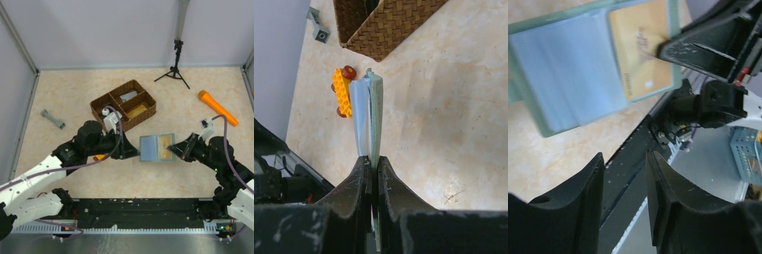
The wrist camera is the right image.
Depth-wise, pixel column 704, row 206 or pixel column 580, row 64: which comes first?
Answer: pixel column 704, row 206
Measure pixel column 580, row 64 to the pale blue pockets at column 563, row 74, straight line. (Unit: cm) Just the number.
Answer: 1.7
Depth estimate for the pale blue pockets at column 563, row 74, please. (Unit: cm) Just the number.
Answer: 19.2
camera to pixel column 557, row 13 distance pls
(Unit: cm) Just the number.
Answer: 17.4
What depth would a depth sensor at the camera report for pixel column 584, row 28? (Unit: cm) Just the number.
Answer: 18.3
What's the camera depth reading for pixel column 610, row 83? (Unit: cm) Just the number.
Answer: 21.5
Compute the depth of pixel column 546, row 63 in camera coordinates. (Unit: cm) Just the number.
Answer: 18.3
